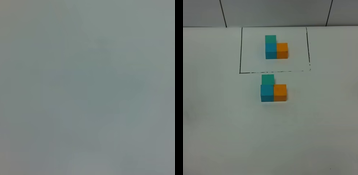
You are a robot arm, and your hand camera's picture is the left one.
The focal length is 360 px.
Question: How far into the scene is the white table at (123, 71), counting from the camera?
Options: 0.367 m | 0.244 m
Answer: 0.367 m

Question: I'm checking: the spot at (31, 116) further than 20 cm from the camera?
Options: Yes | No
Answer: Yes

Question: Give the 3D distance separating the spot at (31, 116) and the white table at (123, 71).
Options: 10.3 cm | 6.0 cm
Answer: 10.3 cm

